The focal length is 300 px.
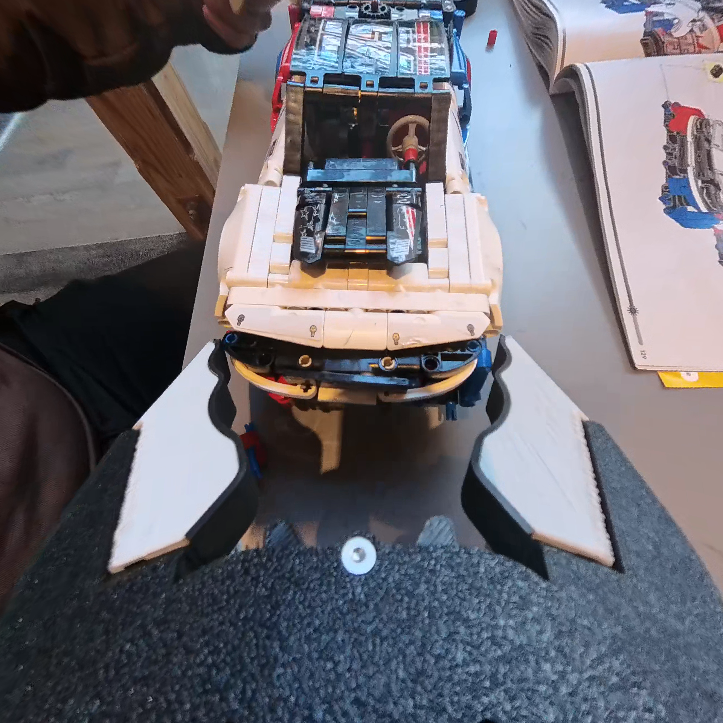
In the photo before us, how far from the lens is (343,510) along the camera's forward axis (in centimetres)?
15.3

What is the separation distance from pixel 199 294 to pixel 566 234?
254 mm

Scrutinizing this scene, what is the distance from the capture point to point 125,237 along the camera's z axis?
1.217 m

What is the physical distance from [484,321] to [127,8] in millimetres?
394

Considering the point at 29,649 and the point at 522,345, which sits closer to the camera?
the point at 29,649

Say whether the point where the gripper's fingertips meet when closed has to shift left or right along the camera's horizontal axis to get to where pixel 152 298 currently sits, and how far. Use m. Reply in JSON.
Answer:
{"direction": "left", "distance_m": 0.243}

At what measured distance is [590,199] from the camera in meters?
0.213

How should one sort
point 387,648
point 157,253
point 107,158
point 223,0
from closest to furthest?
point 387,648, point 223,0, point 157,253, point 107,158

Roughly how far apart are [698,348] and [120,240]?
5.322 ft

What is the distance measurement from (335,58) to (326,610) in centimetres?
21.1

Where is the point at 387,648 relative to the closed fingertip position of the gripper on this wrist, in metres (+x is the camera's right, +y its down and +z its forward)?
(0.004, 0.053, -0.111)

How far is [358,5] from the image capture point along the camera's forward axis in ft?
0.558

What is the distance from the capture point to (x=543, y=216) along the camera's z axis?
21.2 cm

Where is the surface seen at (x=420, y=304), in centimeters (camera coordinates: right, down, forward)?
(2.3, -2.3, 11.9)

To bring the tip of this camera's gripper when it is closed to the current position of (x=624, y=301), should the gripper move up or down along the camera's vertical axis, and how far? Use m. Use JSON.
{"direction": "up", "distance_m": 0.021}

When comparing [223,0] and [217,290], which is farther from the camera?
[223,0]

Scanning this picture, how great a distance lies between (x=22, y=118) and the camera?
1.649 meters

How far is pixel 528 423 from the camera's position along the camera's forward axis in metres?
0.084

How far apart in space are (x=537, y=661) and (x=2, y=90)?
0.503 metres

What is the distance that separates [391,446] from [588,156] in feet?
0.862

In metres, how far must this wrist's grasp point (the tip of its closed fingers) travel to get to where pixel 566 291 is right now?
0.135

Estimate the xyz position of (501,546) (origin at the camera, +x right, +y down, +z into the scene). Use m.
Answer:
(0.030, 0.040, 0.066)

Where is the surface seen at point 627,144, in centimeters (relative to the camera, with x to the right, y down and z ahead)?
(17.8, -14.6, 20.4)

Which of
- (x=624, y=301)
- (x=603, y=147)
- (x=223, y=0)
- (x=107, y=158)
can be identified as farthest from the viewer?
(x=107, y=158)

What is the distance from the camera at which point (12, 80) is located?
0.881ft

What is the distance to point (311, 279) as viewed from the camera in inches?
4.85
